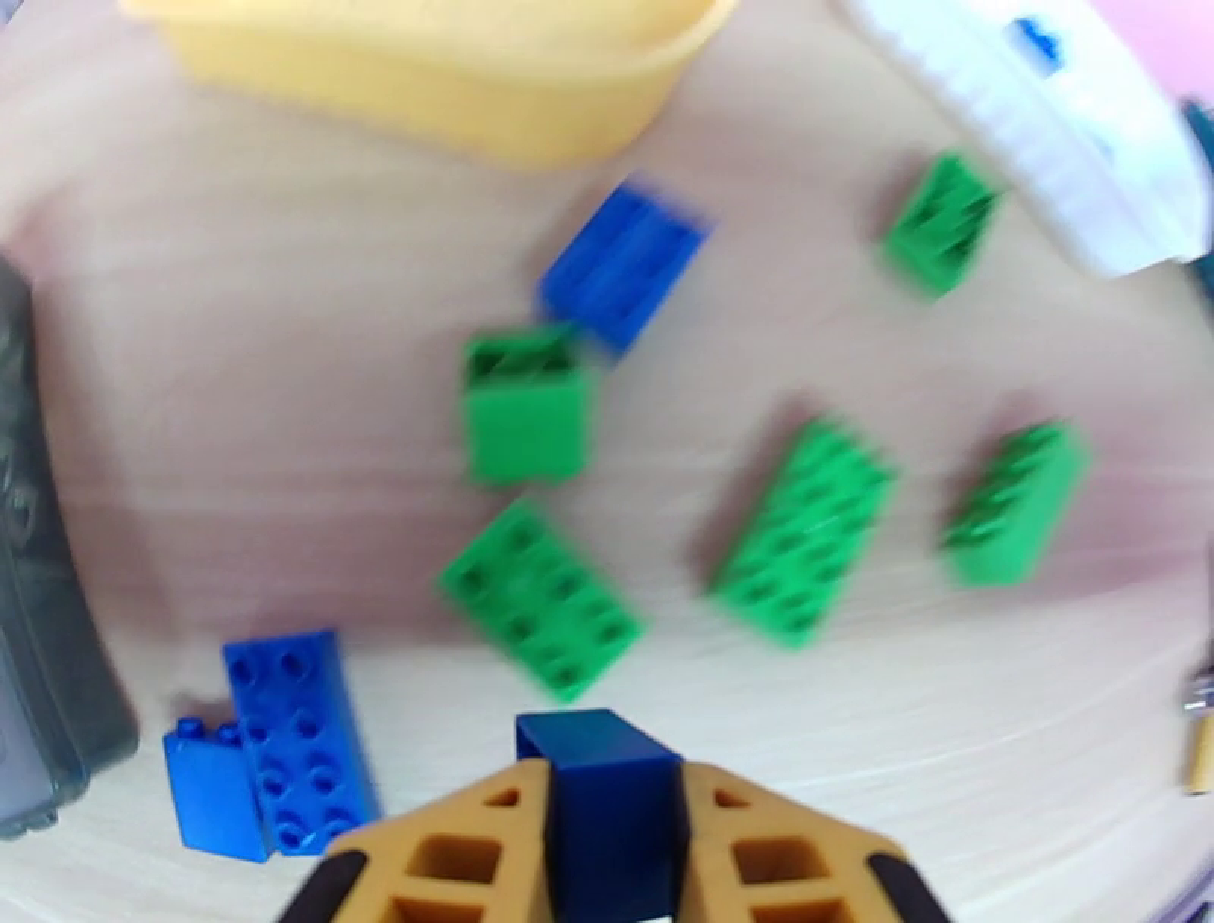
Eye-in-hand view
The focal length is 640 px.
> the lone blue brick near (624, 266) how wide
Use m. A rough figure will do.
Approximately 0.03 m
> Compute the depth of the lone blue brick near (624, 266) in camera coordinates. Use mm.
Approximately 176 mm
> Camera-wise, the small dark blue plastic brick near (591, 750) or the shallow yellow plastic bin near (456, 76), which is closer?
The small dark blue plastic brick
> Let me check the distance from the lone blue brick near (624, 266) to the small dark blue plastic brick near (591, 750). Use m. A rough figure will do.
Approximately 0.13 m
